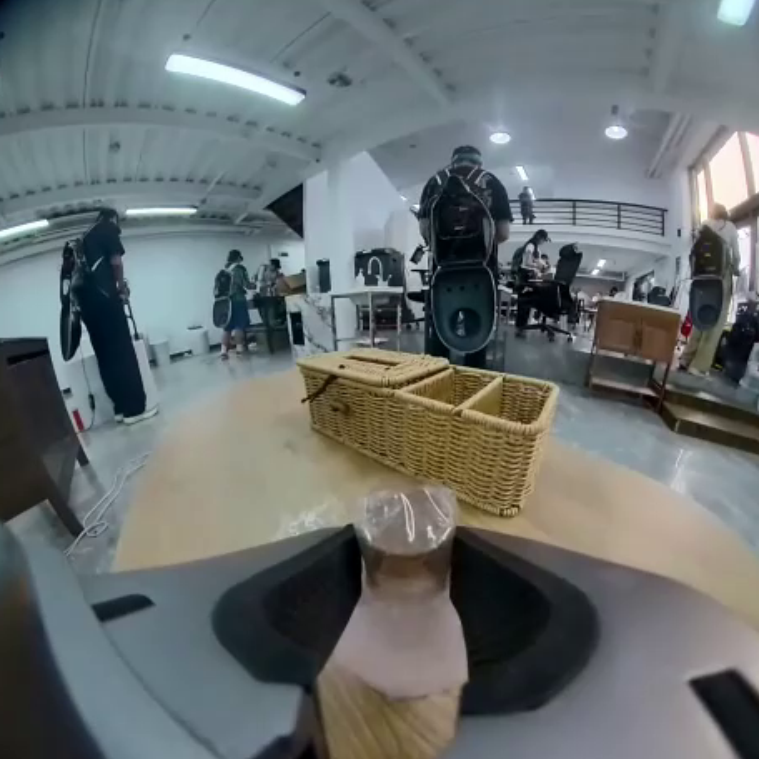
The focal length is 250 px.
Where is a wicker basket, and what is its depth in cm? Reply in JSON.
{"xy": [428, 410], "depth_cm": 22.5}
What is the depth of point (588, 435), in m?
1.280
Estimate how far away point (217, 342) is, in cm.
482.7
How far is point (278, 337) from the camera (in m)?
3.961
